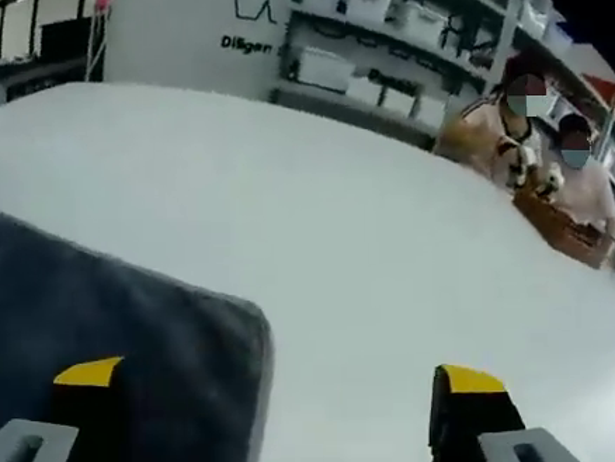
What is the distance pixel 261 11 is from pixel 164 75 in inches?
41.97

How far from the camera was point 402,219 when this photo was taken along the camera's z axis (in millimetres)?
433

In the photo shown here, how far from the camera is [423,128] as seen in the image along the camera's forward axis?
2.025 meters

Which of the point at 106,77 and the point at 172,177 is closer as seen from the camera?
the point at 172,177

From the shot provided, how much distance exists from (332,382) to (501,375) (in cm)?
18.7

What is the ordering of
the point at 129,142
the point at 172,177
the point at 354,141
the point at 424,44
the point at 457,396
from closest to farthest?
the point at 457,396, the point at 172,177, the point at 129,142, the point at 354,141, the point at 424,44

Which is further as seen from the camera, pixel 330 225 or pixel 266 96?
pixel 266 96

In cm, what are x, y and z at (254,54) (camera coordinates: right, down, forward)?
(-41.0, -152.0, 219.1)

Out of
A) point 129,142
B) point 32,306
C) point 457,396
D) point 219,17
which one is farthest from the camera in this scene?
point 219,17

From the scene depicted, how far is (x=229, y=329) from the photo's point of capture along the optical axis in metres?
0.199

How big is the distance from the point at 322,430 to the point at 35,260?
0.268 m

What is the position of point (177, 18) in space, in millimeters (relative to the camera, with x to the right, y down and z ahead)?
(-1088, -1909, 1956)

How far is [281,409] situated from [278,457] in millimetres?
33

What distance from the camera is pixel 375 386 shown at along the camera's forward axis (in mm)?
194

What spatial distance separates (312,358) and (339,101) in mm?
2036

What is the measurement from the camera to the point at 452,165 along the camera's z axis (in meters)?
0.906

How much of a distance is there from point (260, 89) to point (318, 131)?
77.12 inches

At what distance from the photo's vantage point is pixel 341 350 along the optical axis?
0.709 ft

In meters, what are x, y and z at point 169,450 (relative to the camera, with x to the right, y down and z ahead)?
(-0.071, 0.121, 0.116)

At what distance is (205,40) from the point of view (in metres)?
2.100

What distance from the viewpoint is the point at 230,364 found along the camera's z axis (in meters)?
0.176

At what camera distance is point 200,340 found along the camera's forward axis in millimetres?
184

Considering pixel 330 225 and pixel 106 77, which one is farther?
pixel 106 77
